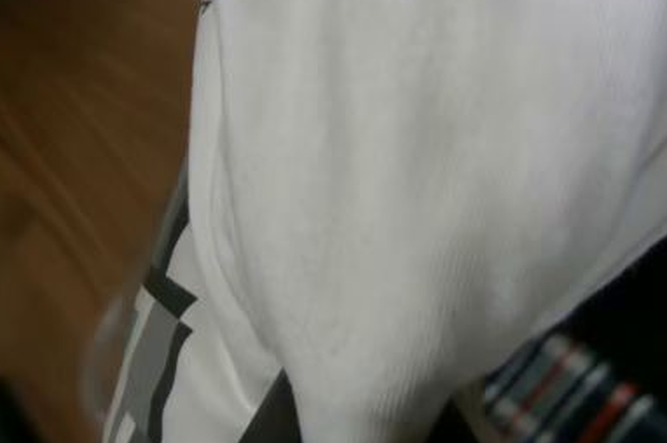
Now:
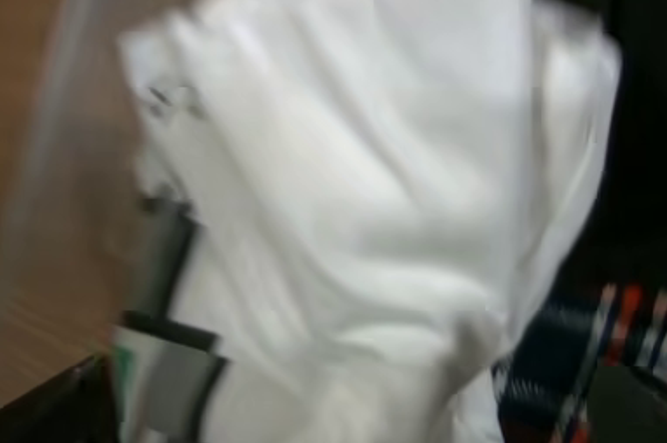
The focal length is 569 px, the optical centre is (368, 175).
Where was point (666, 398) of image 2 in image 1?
on the gripper
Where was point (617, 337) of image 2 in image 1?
out of view
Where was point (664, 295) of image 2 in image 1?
out of view
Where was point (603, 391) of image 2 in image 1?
on the gripper
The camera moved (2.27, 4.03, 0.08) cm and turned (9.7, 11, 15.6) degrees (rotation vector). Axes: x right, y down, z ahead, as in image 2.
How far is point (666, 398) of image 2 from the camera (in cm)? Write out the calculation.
Match in image 1: it moves with the camera, so can't triangulate
Depth by eye ~ 7.5 cm
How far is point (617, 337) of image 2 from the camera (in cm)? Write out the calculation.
Match in image 1: out of view, so can't triangulate
Depth by eye ~ 16.6 cm
